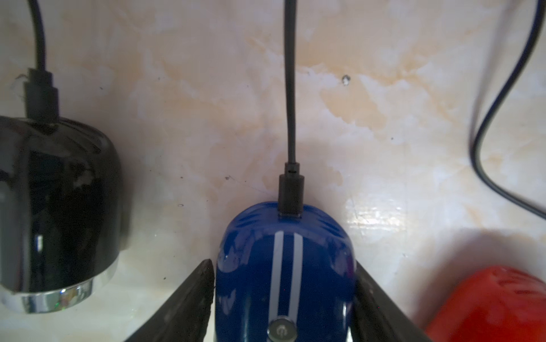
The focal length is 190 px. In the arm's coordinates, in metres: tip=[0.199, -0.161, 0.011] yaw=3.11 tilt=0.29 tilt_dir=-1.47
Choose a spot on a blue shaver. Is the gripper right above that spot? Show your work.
Blue shaver: at (251, 284)
Going straight down, the gripper lands at: (274, 272)
Gap right in the image ≈ -0.008 m
Gap up in the image ≈ 0.016 m (measured in the arm's xy plane; from this camera angle, the point appears below the landing spot)
Image right, in the arm's axes = (cos(yaw), sin(yaw)) = (cos(3.11), sin(3.11)) = (-1.000, 0.032)
Image up, in the arm's axes = (-sin(yaw), cos(yaw)) = (-0.032, -1.000)
Move = gap right × image right + gap up × image up = -0.008 × (-1.000, 0.032) + 0.016 × (-0.032, -1.000) = (0.007, -0.016) m
New position = tip + move = (0.199, -0.161) + (0.007, -0.016) = (0.206, -0.177) m
Length of the move = √(0.007² + (-0.016)²) = 0.017 m
Lined up (within 0.02 m)? 0.017 < 0.02, so yes
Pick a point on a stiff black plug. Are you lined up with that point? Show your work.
Stiff black plug: at (291, 192)
Going straight down, the gripper lands at: (274, 272)
Gap right in the image ≈ 0.007 m
Gap up in the image ≈ 0.043 m
Image right, in the arm's axes = (cos(yaw), sin(yaw)) = (cos(3.11), sin(3.11)) = (-1.000, 0.032)
Image up, in the arm's axes = (-sin(yaw), cos(yaw)) = (-0.032, -1.000)
Move = gap right × image right + gap up × image up = 0.007 × (-1.000, 0.032) + 0.043 × (-0.032, -1.000) = (-0.008, -0.043) m
New position = tip + move = (0.199, -0.161) + (-0.008, -0.043) = (0.191, -0.204) m
Length of the move = √((-0.008)² + (-0.043)²) = 0.044 m
Lined up (within 0.02 m)? 0.044 ≥ 0.02, so no
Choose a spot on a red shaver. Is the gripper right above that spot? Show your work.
Red shaver: at (490, 305)
Going straight down, the gripper lands at: (274, 272)
Gap right in the image ≈ 0.087 m
Gap up in the image ≈ 0.000 m
Image right, in the arm's axes = (cos(yaw), sin(yaw)) = (cos(3.11), sin(3.11)) = (-1.000, 0.032)
Image up, in the arm's axes = (-sin(yaw), cos(yaw)) = (-0.032, -1.000)
Move = gap right × image right + gap up × image up = 0.087 × (-1.000, 0.032) + 0.000 × (-0.032, -1.000) = (-0.087, 0.003) m
New position = tip + move = (0.199, -0.161) + (-0.087, 0.003) = (0.112, -0.158) m
Length of the move = √((-0.087)² + 0.003²) = 0.087 m
Lined up (within 0.02 m)? 0.087 ≥ 0.02, so no
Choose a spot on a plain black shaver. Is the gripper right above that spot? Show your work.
Plain black shaver: at (56, 207)
Going straight down, the gripper lands at: (274, 272)
Gap right in the image ≈ -0.077 m
Gap up in the image ≈ 0.041 m
Image right, in the arm's axes = (cos(yaw), sin(yaw)) = (cos(3.11), sin(3.11)) = (-1.000, 0.032)
Image up, in the arm's axes = (-sin(yaw), cos(yaw)) = (-0.032, -1.000)
Move = gap right × image right + gap up × image up = -0.077 × (-1.000, 0.032) + 0.041 × (-0.032, -1.000) = (0.076, -0.043) m
New position = tip + move = (0.199, -0.161) + (0.076, -0.043) = (0.275, -0.204) m
Length of the move = √(0.076² + (-0.043)²) = 0.087 m
Lined up (within 0.02 m)? 0.087 ≥ 0.02, so no
